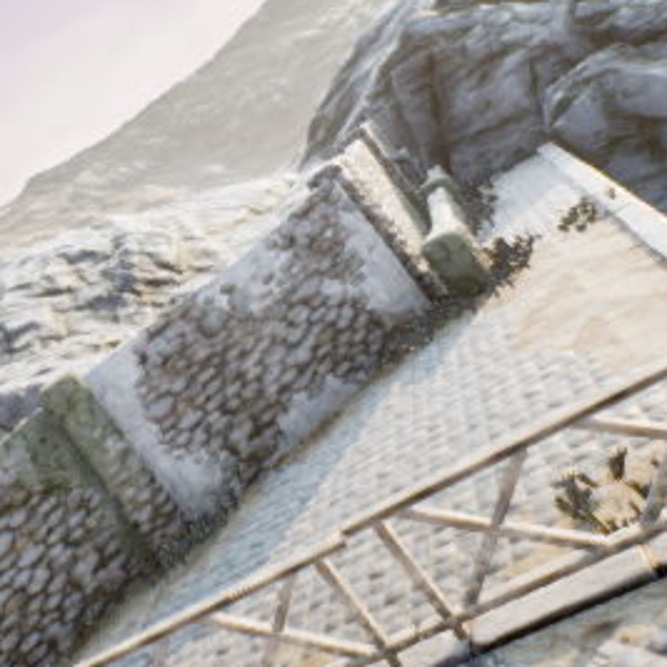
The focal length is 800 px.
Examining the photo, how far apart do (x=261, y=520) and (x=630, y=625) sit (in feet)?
20.5

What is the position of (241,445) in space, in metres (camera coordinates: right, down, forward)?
(-1.57, 1.75, 13.17)

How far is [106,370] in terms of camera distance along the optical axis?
486 inches

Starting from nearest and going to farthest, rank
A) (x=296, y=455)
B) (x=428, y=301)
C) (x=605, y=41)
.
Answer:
(x=296, y=455), (x=428, y=301), (x=605, y=41)

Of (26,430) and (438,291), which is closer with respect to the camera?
(26,430)

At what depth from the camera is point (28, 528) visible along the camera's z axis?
11.9 metres

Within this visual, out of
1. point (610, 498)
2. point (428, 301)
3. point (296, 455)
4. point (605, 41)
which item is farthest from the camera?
point (605, 41)

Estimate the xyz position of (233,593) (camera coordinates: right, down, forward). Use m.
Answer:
(-0.90, 2.15, 7.07)

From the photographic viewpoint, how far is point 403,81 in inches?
904

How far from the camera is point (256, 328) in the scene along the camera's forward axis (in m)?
13.3

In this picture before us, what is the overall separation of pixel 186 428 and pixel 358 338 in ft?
10.8

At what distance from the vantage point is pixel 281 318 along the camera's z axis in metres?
13.5

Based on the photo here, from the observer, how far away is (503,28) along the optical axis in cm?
2117

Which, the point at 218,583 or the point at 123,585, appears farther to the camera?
the point at 123,585

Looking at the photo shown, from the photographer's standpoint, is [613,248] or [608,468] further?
[613,248]

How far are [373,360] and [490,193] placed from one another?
8114 millimetres

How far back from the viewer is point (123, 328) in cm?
1843

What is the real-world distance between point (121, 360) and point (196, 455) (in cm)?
191

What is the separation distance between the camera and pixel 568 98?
19888 millimetres

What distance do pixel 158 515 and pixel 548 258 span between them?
7325 mm

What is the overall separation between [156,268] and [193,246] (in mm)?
1676

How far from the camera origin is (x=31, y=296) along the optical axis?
20976 millimetres

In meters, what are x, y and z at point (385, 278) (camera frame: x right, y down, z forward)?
(0.79, -1.01, 14.27)
